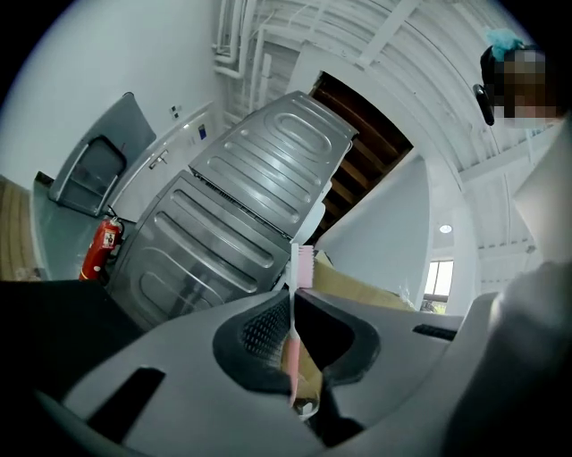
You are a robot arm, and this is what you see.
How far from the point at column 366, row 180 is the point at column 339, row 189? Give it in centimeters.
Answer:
37.8
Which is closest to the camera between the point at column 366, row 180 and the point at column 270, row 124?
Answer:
point at column 270, row 124
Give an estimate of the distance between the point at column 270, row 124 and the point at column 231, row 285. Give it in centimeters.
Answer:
66.8
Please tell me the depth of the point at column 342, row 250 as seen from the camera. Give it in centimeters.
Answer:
158.7
